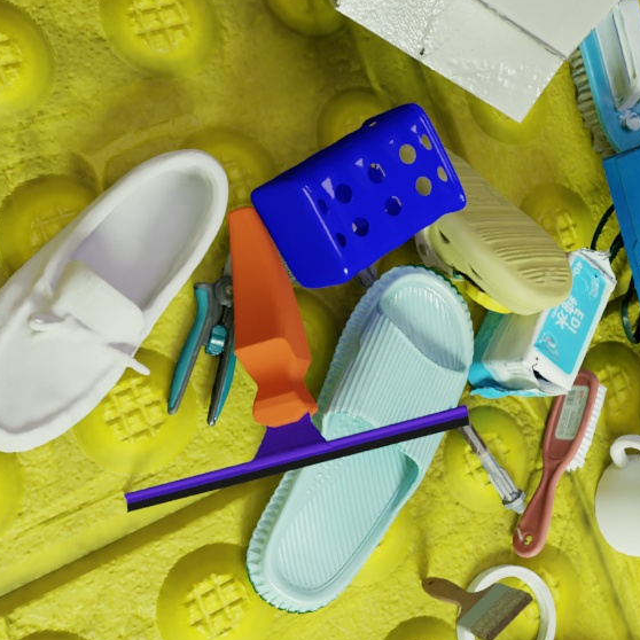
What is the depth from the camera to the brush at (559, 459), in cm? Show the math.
Edges: (587, 370), (530, 558)
Actual size across the view ≈ 16.8 cm
Size in the image = √((587 − 530)² + (558 − 370)²) = 196 px
Focal length ≈ 1050 px
Depth = focal length × actual size / size in the image = 1050 × 16.8 / 196 = 90.0 cm
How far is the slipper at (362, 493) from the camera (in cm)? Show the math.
Edges: (441, 275), (291, 613)
Actual size across the view ≈ 27.0 cm
Size in the image = √((441 − 291)² + (613 − 275)²) = 370 px
Depth = focal length × actual size / size in the image = 1050 × 27.0 / 370 = 76.6 cm
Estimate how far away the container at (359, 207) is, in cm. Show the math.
Edges: (278, 249), (445, 146)
Actual size across the view ≈ 13.8 cm
Size in the image = √((445 − 278)² + (249 − 146)²) = 196 px
Depth = focal length × actual size / size in the image = 1050 × 13.8 / 196 = 73.9 cm
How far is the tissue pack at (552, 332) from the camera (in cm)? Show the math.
Edges: (583, 248), (520, 396)
Actual size across the view ≈ 13.3 cm
Size in the image = √((583 − 520)² + (396 − 248)²) = 161 px
Depth = focal length × actual size / size in the image = 1050 × 13.3 / 161 = 86.7 cm
